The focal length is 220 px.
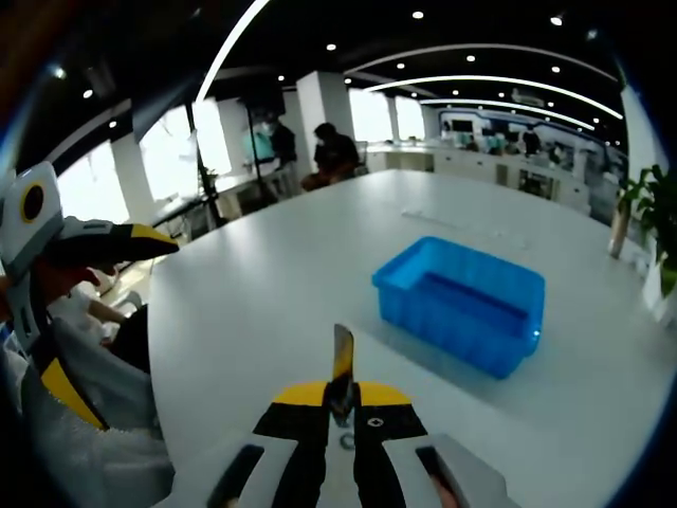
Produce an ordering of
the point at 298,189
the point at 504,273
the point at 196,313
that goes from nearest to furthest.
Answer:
1. the point at 504,273
2. the point at 196,313
3. the point at 298,189

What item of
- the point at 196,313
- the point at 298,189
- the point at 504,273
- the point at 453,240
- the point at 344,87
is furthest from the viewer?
the point at 344,87

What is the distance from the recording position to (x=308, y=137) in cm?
353.5

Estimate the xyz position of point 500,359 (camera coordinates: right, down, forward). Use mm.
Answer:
(135, 76, 143)

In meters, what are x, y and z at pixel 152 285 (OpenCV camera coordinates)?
(-0.452, 0.038, 0.394)

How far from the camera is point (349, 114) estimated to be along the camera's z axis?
3250mm

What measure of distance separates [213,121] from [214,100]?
1.446ft

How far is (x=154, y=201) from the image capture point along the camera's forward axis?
2.445 meters

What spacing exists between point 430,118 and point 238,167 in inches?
182.72

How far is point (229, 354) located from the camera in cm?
22.2

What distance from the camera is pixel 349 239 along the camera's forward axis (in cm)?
42.6

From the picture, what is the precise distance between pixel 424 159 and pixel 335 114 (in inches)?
64.60

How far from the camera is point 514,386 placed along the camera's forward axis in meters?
0.138

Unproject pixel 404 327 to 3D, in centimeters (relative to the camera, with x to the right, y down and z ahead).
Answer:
(6.6, 6.1, 22.3)

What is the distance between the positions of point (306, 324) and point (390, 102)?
5.774m

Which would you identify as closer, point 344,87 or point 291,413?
point 291,413

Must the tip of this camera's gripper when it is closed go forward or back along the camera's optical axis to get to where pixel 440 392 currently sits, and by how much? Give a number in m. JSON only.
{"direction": "forward", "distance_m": 0.033}

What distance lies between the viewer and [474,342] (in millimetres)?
161

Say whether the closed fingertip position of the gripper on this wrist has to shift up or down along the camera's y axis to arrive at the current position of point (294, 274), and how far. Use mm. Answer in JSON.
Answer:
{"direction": "up", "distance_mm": 54}

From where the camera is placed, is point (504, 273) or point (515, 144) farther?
point (515, 144)

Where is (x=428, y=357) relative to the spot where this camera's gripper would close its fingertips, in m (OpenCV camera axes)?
(0.080, 0.022, 0.066)

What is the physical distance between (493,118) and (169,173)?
6.354m

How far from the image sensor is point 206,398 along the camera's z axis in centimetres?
17.1

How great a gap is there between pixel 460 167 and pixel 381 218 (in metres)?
2.240

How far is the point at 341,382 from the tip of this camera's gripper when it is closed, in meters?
0.031

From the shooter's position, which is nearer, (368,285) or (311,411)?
(311,411)

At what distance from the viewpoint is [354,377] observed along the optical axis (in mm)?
187
